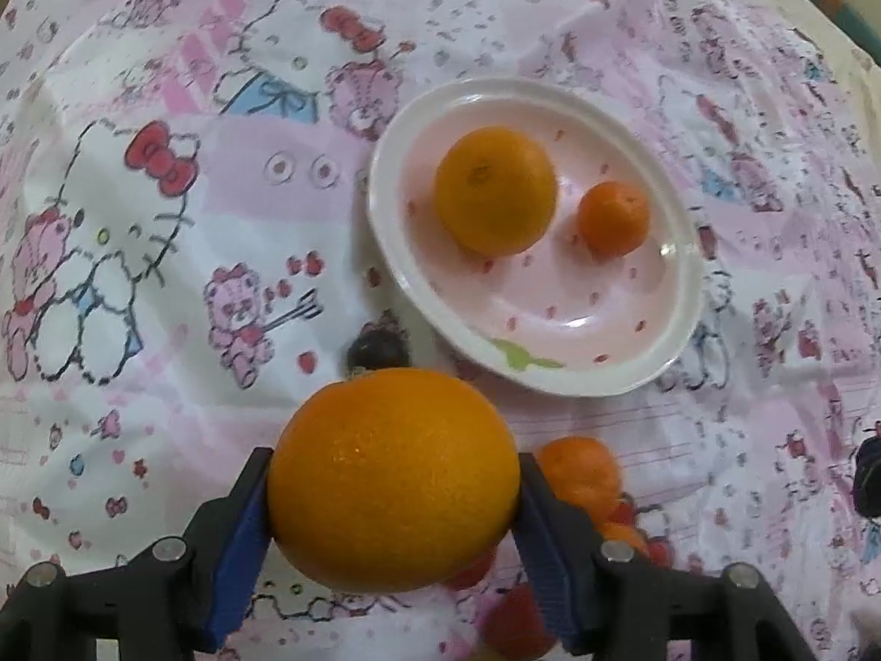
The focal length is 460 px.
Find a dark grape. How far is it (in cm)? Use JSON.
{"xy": [378, 352], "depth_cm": 19.9}
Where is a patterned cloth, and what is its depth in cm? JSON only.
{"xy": [127, 88], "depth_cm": 19.8}
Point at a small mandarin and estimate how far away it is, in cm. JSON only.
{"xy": [612, 217], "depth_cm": 22.3}
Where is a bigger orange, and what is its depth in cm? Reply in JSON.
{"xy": [494, 191], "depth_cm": 19.4}
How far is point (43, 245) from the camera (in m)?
0.17
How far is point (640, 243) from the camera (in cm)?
23.3
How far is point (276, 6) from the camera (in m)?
0.25
